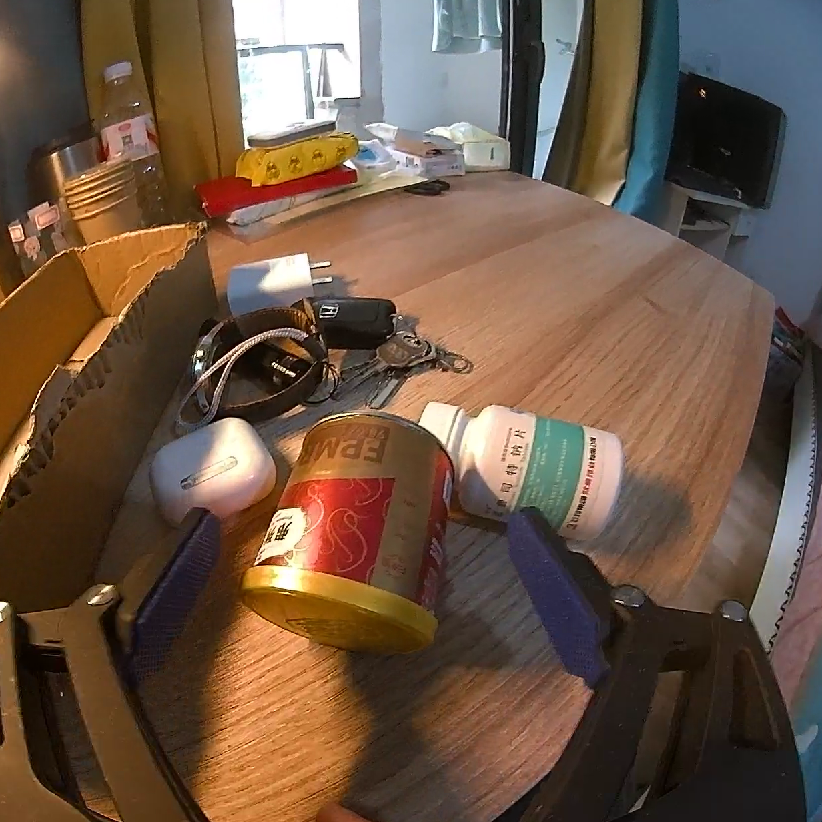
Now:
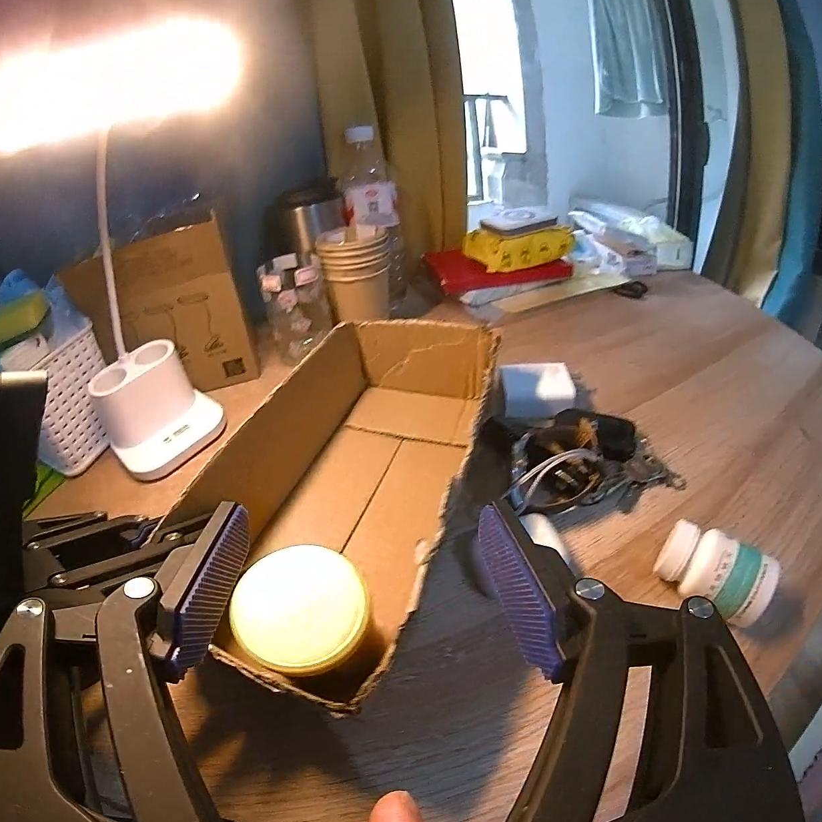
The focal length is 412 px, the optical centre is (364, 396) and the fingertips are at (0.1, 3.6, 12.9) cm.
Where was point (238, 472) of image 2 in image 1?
out of view
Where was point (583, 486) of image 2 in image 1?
[299, 375]
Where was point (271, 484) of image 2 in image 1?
out of view
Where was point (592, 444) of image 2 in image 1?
[310, 323]
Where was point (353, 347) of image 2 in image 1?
[78, 277]
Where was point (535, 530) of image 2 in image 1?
[220, 436]
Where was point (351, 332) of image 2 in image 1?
[73, 260]
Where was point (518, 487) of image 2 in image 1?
[201, 386]
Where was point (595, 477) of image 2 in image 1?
[316, 362]
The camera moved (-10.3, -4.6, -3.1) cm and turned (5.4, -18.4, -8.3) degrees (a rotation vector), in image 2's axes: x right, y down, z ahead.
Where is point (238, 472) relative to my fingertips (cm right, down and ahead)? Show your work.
Match in image 1: out of view, so can't triangulate
Depth: about 23.3 cm
Right of the camera: about -7.4 cm
Down from the camera: about 4.5 cm
From the fingertips = (right, down, depth) - fingertips = (-7.4, 4.5, 23.3) - (0.1, 3.6, 12.9) = (-7.5, 0.9, 10.4) cm
If I closed now, would that point be between the fingertips? no
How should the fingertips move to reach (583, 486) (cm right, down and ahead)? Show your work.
Match in image 1: (299, 375)
Lens distortion: too large to triangulate
Depth: about 22.8 cm
Right of the camera: about 13.8 cm
Down from the camera: about 5.6 cm
From the fingertips = (right, down, depth) - fingertips = (13.8, 5.6, 22.8) - (0.1, 3.6, 12.9) = (13.7, 2.0, 9.9) cm
If I closed now, would that point be between the fingertips? no
